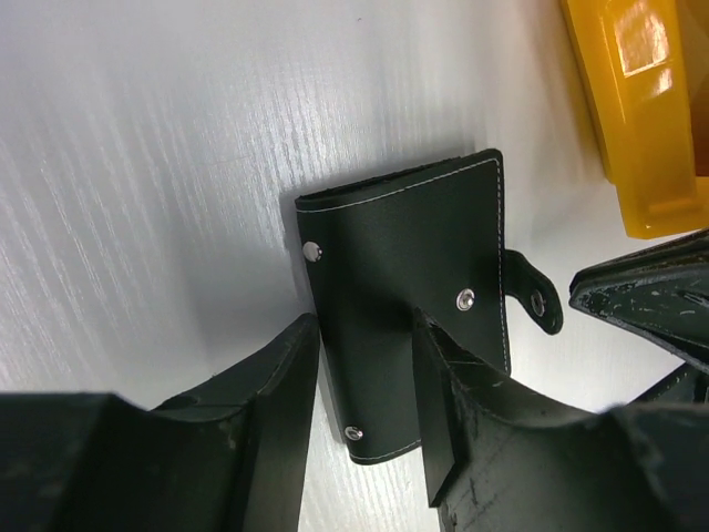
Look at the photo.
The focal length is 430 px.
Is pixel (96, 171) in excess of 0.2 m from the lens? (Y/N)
N
